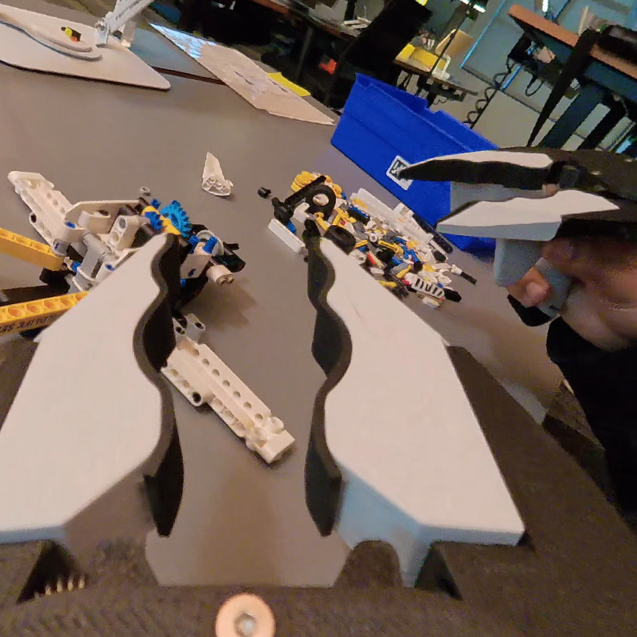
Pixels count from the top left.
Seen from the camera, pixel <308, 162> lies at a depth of 62.5 cm.
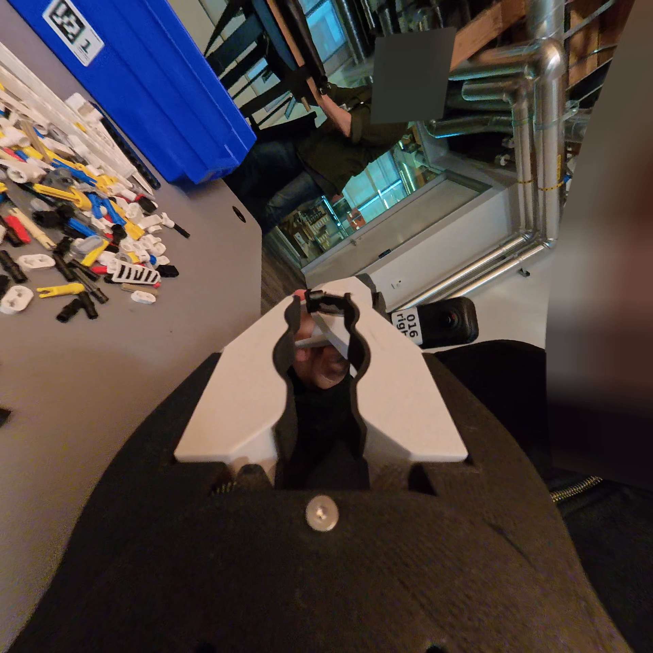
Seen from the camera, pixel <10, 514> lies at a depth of 9.5 cm.
